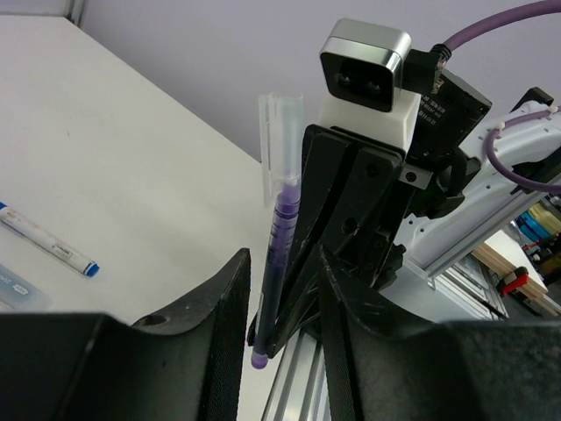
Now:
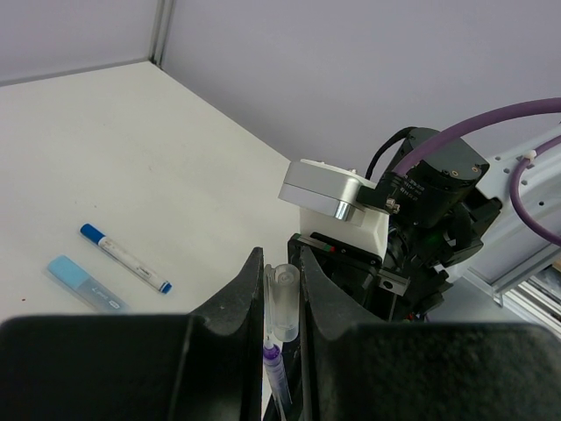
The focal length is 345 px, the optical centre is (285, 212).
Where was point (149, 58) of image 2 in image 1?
[65, 15]
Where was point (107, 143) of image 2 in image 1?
[9, 99]
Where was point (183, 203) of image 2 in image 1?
[112, 175]
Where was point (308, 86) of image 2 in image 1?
[252, 64]
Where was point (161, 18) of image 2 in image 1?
out of view
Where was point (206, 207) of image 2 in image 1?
[139, 182]
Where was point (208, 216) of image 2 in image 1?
[142, 191]
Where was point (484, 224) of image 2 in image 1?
moved
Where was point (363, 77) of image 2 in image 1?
[310, 58]
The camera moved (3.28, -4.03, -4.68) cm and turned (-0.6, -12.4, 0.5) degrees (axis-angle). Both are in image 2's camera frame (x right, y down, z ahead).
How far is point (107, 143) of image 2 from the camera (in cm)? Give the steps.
Match in image 1: (9, 99)
Lens distortion: small
With the camera's turn undone = (9, 99) rotated by (0.6, 12.4, -0.5) degrees = (113, 112)
Parallax in y = 112 - 143 = -31 px
Pixels from centre = 112 - 212 = -100 px
Depth = (focal length × move down - pixels from centre × move ahead) / parallax = (345 × (-4.03) - (-100) × (-4.68)) / (-31) = (-1390.35 - 468) / (-31) = -1858.35 / (-31) = 59.9 cm
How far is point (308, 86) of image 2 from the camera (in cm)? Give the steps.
Match in image 1: (252, 64)
Lens distortion: small
With the camera's turn undone = (252, 64) rotated by (0.6, 12.4, -0.5) degrees = (326, 59)
Parallax in y = 59 - 86 = -27 px
Pixels from centre = 59 - 212 = -153 px
Depth = (focal length × move down - pixels from centre × move ahead) / parallax = (345 × (-4.03) - (-153) × (-4.68)) / (-27) = (-1390.35 - 716.04) / (-27) = -2106.39 / (-27) = 78.0 cm
